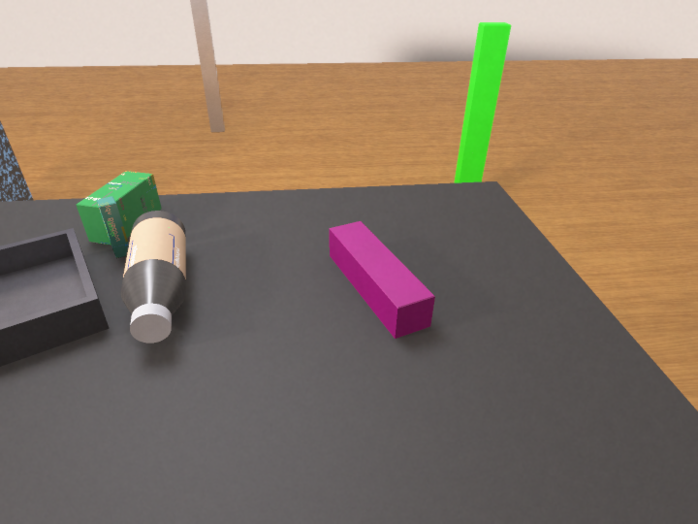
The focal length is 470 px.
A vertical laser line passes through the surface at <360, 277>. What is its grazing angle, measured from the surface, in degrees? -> 0
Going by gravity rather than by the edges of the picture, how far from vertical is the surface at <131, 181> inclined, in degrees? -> 89
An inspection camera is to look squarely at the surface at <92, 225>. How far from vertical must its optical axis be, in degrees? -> 90
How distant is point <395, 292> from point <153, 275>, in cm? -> 20.1
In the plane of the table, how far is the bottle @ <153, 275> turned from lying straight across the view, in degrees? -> 74
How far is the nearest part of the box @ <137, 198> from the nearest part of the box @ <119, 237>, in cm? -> 0.6
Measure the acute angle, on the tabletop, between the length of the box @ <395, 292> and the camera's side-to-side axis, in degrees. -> 64
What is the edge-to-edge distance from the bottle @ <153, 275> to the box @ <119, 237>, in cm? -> 1.0
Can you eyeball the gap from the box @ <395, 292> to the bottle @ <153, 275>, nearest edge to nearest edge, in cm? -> 14.3
